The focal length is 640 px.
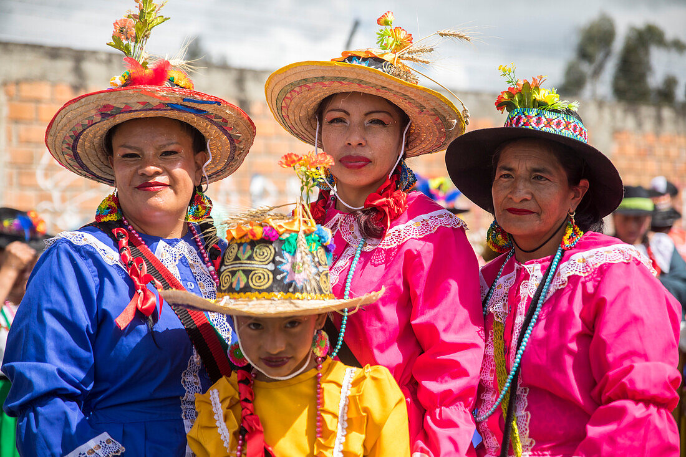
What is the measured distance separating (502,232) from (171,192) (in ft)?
5.37

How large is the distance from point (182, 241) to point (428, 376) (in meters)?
1.41

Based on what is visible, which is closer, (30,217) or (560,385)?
(560,385)

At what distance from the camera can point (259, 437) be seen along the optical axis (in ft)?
8.03

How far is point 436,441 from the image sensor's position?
8.20 ft

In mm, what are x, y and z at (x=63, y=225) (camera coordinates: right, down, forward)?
(-3706, -41, 8445)

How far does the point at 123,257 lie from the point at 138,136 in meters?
0.59

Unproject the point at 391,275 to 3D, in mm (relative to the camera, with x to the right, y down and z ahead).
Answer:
(215, 205, 2797)

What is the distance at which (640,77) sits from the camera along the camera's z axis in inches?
627

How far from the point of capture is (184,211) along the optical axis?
321 centimetres

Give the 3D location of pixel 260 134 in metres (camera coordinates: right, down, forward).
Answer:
(-1.21, -1.38, 9.40)

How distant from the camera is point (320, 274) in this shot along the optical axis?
254cm

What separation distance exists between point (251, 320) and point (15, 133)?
268 inches

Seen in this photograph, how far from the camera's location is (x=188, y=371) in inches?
114

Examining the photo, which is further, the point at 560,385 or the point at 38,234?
the point at 38,234

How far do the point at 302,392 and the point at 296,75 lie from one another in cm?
150

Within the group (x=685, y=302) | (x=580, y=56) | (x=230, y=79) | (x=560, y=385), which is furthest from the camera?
(x=580, y=56)

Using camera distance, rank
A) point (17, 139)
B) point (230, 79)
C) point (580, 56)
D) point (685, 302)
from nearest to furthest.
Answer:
point (685, 302) → point (17, 139) → point (230, 79) → point (580, 56)

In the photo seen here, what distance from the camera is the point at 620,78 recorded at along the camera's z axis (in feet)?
49.6

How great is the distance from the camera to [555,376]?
255 cm

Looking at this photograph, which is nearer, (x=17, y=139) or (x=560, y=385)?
(x=560, y=385)

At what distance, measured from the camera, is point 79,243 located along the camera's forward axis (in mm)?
2803

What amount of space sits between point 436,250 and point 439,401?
25.8 inches
